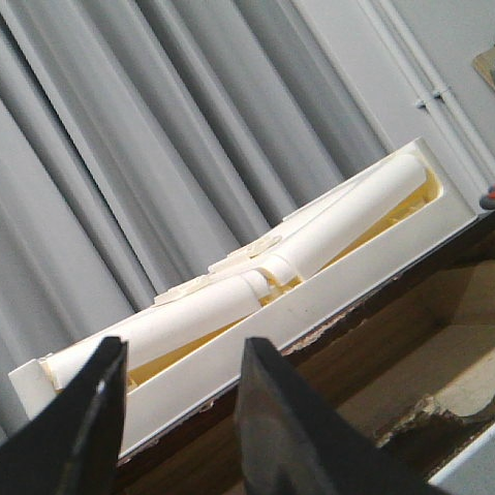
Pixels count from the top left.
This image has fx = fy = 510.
Relative to the jaws, the side-to-side position of the white tray near [298, 309] is 8 cm right.
